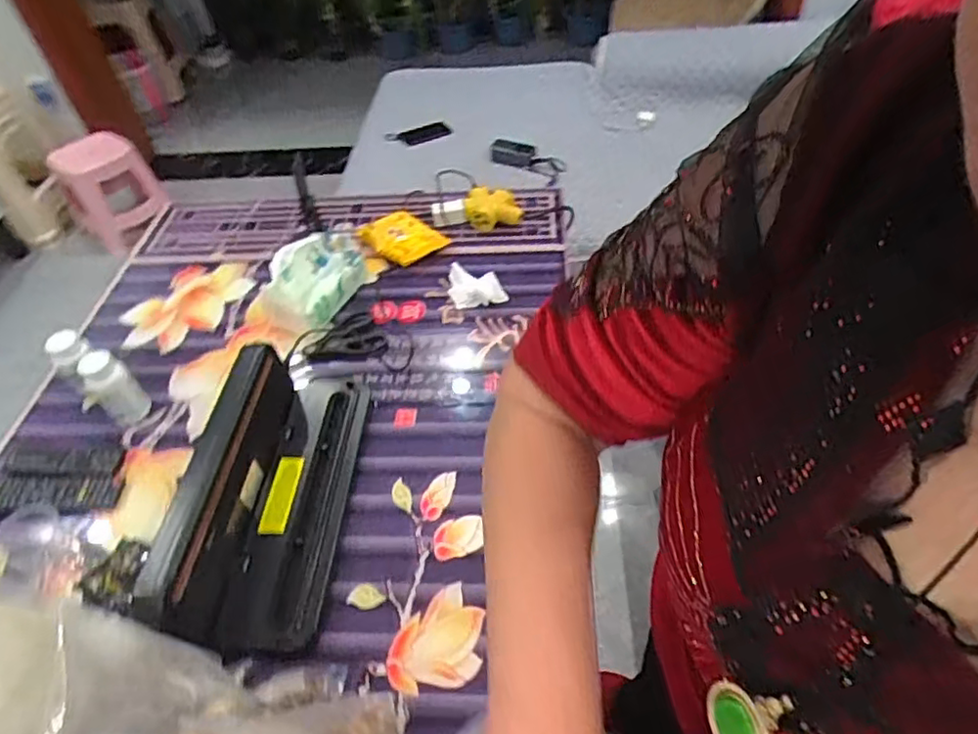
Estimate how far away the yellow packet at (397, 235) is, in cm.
109.8
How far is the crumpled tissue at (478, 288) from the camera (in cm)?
99.1
